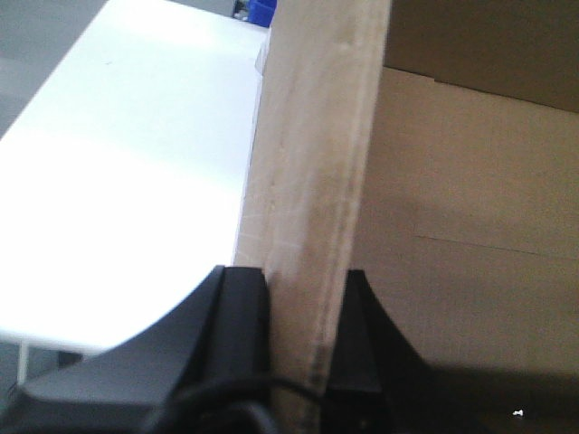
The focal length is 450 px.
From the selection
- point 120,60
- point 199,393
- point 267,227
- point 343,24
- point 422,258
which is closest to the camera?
point 199,393

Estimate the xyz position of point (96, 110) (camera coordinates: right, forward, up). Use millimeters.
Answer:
(-272, 668, 129)

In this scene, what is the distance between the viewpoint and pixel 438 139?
1.178 feet

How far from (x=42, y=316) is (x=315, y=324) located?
1.473 feet

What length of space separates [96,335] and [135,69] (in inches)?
18.63

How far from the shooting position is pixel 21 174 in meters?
0.55

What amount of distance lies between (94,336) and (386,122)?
34.2cm

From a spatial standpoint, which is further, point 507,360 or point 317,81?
point 507,360

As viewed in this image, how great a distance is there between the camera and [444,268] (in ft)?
1.13

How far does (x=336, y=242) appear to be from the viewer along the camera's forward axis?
0.07 metres

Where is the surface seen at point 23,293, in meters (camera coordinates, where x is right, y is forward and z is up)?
(-0.257, 0.452, -0.096)

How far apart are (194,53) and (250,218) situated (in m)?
0.66

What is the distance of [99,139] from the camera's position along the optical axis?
62.8 cm

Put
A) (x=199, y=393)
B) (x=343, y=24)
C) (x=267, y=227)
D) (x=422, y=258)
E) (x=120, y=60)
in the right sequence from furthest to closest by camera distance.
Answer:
(x=120, y=60) > (x=422, y=258) > (x=267, y=227) > (x=343, y=24) > (x=199, y=393)

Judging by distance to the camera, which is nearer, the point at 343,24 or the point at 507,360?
the point at 343,24

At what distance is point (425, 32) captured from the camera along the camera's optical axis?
0.30m

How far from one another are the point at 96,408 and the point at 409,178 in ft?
1.05

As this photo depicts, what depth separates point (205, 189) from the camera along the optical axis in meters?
0.61

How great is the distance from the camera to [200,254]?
0.54 m

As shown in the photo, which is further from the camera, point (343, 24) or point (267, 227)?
point (267, 227)

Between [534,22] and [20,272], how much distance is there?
49.6 cm

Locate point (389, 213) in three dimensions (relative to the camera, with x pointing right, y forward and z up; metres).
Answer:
(0.084, 0.345, -0.013)

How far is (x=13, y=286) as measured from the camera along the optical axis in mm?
454
